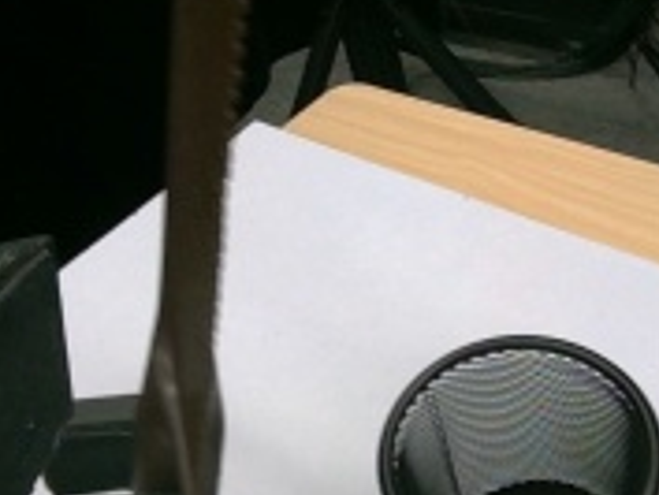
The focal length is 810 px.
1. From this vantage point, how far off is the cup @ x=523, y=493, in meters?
Roughly 0.34 metres
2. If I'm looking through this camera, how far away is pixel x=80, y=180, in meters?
Roughly 1.30 metres
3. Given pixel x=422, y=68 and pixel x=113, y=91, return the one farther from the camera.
Pixel x=422, y=68
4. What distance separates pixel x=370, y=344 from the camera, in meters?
Roughly 0.43 metres
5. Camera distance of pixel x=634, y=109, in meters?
Roughly 1.54 metres
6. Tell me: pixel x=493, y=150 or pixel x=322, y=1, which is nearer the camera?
Pixel x=493, y=150
